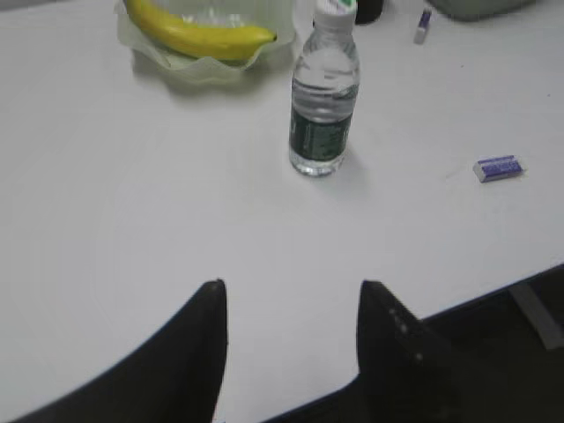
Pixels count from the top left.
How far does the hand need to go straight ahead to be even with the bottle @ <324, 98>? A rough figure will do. About 11 in.
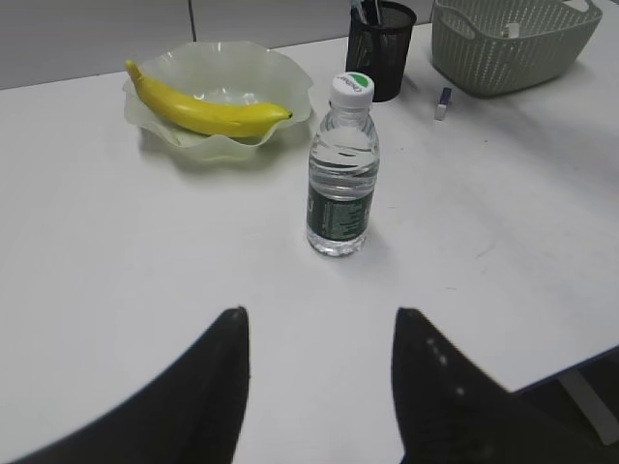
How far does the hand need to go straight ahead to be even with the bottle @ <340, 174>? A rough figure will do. About 10 in.
